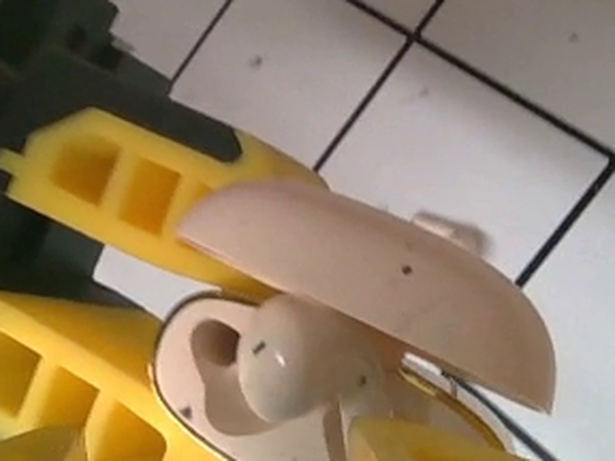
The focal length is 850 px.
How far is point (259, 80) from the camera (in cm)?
40.7
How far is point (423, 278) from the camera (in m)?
0.11
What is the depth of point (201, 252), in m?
0.12
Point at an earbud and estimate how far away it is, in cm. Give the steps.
Position in the image: (304, 357)
Edge pixels: (237, 370), (365, 335)
Size in pixels = √((365 - 237)² + (370 - 335)²) = 133 px
Real size ≈ 1.7 cm
Depth = focal length × real size / size in pixels = 850 × 1.7 / 133 = 10.9 cm
